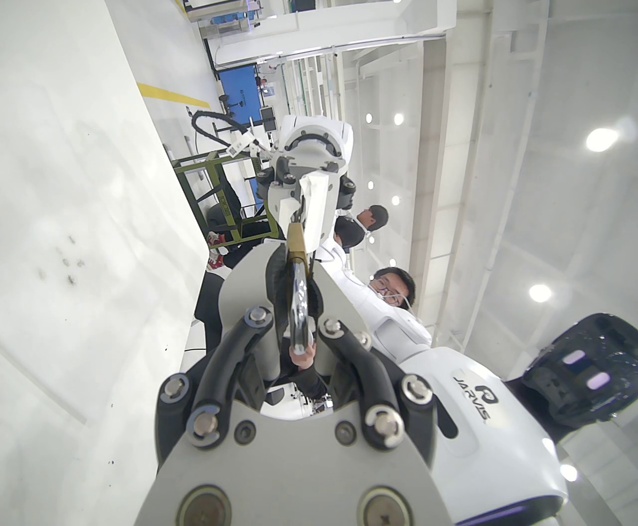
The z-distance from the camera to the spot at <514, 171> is 283 centimeters.
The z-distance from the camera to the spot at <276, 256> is 12 centimeters.
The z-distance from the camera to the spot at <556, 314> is 267 centimeters.
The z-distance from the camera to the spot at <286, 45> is 374 centimeters.
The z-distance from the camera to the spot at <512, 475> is 28 centimeters.
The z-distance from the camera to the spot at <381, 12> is 339 centimeters.
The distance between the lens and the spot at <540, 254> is 274 centimeters.
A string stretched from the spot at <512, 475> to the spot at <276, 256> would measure 43 centimeters.
